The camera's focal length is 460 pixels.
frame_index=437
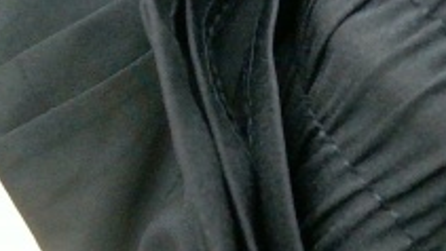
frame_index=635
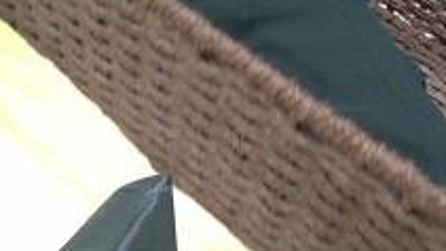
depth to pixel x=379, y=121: 22.3 centimeters
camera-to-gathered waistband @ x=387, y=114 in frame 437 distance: 6.5 centimeters
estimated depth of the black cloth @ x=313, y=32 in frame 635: 29.0 centimeters
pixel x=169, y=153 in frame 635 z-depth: 26.7 centimeters
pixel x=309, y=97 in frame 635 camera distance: 16.9 centimeters
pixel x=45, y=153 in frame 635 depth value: 29.1 centimeters
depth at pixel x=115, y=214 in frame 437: 12.1 centimeters
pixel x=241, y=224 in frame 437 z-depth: 7.1 centimeters
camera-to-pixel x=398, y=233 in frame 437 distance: 6.5 centimeters
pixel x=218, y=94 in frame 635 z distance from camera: 20.2 centimeters
